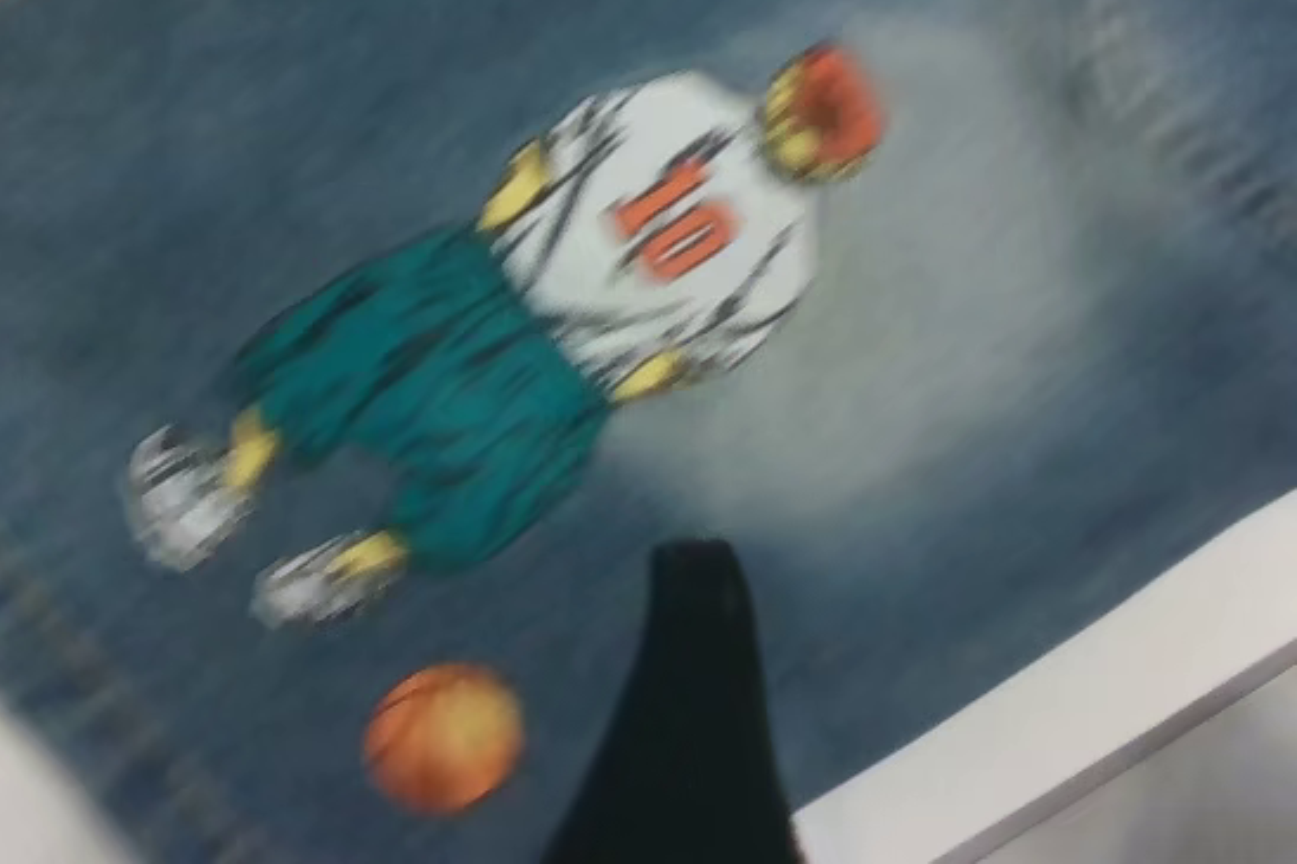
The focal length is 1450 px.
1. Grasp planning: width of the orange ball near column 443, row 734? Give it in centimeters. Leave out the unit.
3.1
